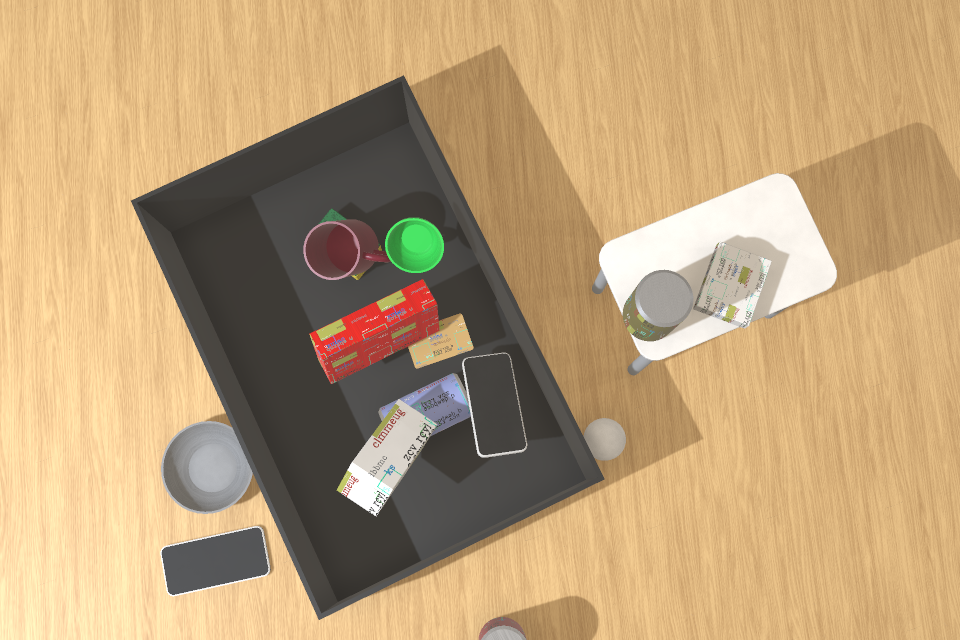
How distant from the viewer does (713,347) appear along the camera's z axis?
164.2 centimetres

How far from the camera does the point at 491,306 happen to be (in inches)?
64.91

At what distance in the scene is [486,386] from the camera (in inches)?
61.64

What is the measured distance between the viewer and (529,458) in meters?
1.613

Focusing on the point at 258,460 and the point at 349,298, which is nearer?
the point at 258,460

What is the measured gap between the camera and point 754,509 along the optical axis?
1.605m

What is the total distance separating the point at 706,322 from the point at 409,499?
50.0cm

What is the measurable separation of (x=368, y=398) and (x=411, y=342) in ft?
0.418

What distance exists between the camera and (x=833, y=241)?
166.7 cm

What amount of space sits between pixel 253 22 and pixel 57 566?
0.846 metres

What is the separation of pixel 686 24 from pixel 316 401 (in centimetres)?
79.3

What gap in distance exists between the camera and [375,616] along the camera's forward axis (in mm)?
1581

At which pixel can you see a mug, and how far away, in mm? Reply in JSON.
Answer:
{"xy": [341, 249], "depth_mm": 1615}

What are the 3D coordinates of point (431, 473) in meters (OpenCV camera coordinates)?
(-0.069, 0.218, 1.610)

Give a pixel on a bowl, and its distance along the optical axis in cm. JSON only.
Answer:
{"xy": [205, 468], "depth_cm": 161.0}

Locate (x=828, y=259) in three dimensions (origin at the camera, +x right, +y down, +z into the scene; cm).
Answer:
(43.3, -7.5, 140.8)

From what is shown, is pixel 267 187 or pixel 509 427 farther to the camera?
pixel 267 187

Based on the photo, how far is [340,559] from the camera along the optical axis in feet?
5.220
